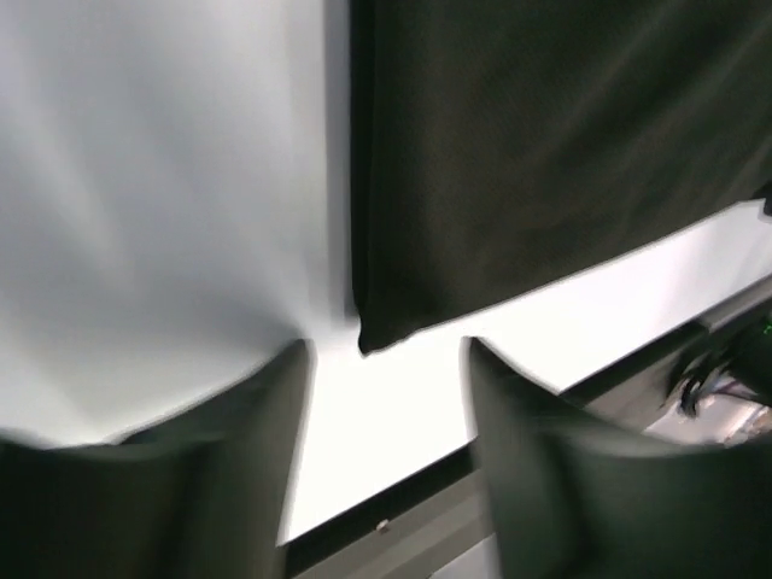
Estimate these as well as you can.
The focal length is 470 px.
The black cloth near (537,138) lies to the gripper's right.
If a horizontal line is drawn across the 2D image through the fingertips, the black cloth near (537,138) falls above it.
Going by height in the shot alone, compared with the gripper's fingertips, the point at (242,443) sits lower.
